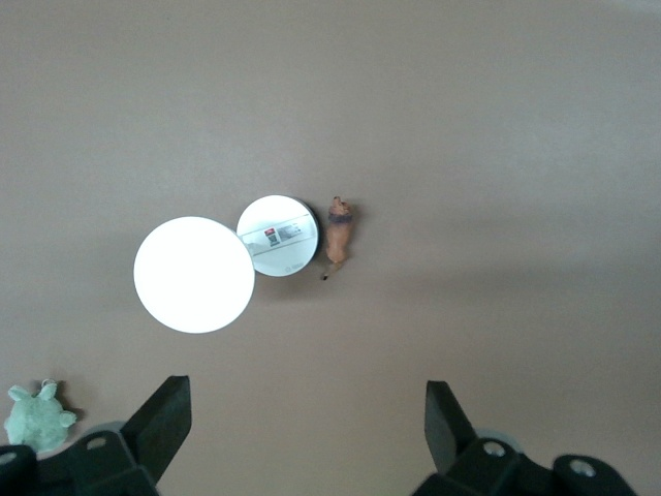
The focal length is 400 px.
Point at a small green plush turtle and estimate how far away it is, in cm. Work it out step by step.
Location: (37, 423)
Edge pixels: (35, 393), (45, 450)
Size in the image = sqrt((45 - 35)^2 + (450 - 393)^2) = 58 px
True size ≈ 9.2 cm
Distance = focal length * true size / size in the image = 400 * 9.2 / 58 = 63.4 cm
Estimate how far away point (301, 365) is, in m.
0.64
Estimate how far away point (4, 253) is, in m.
0.63
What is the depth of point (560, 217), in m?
0.59
